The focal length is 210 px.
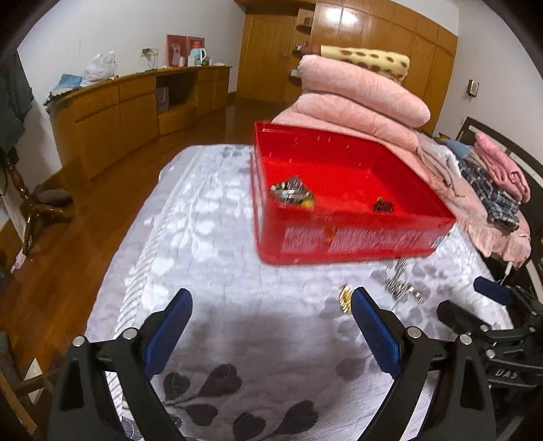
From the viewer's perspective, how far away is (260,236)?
18.0cm

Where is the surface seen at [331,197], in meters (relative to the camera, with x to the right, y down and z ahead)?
(0.087, -0.048, 0.291)

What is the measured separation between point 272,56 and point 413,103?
3233mm

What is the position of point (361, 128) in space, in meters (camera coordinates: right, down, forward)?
(0.408, -0.467, 0.800)

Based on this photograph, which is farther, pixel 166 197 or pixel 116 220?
pixel 116 220

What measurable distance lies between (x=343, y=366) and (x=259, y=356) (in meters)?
0.066

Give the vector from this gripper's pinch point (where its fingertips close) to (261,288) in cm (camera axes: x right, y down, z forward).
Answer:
(-0.9, 1.4, 4.2)

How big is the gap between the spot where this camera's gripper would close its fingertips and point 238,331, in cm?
4.9

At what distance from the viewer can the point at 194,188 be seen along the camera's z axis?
0.259 m

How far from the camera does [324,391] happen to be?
0.371ft

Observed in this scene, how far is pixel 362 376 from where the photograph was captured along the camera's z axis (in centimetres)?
12.2

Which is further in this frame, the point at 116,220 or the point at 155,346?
the point at 116,220

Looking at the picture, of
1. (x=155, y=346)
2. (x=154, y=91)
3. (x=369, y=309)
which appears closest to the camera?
(x=155, y=346)

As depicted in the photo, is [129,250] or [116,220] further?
[116,220]

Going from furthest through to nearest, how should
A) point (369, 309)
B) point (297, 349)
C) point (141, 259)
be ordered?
point (141, 259) → point (297, 349) → point (369, 309)

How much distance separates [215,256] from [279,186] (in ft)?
0.426

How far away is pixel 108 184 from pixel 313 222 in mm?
1426

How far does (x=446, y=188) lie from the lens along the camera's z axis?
2.126 feet

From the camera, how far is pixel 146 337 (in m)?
0.065

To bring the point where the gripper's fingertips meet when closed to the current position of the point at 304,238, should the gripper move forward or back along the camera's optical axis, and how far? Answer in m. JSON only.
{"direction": "forward", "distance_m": 0.038}

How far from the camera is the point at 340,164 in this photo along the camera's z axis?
0.369 metres

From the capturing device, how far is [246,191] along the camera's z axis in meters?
0.270

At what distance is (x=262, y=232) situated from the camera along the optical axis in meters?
0.174

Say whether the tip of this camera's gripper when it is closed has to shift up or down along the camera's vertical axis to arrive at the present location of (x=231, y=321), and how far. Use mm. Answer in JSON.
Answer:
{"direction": "down", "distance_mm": 34}

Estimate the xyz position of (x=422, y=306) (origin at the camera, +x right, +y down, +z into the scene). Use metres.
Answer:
(0.164, 0.082, 0.173)

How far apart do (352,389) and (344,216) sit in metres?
0.136

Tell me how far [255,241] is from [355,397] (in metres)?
0.170
